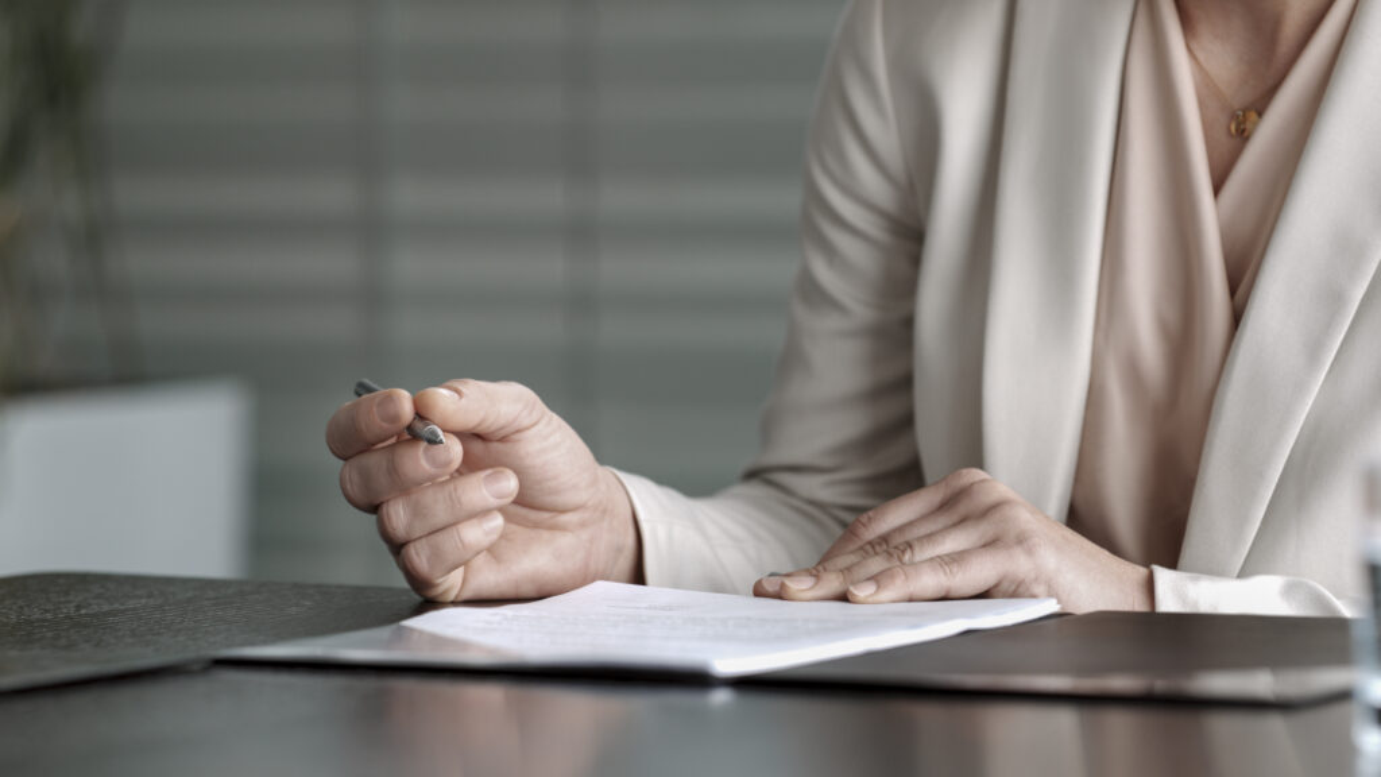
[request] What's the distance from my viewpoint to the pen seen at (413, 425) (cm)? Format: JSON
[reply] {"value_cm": 110.7}
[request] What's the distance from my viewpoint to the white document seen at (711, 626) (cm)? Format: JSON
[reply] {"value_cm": 98.5}
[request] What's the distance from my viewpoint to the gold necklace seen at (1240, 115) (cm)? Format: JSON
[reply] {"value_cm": 133.1}
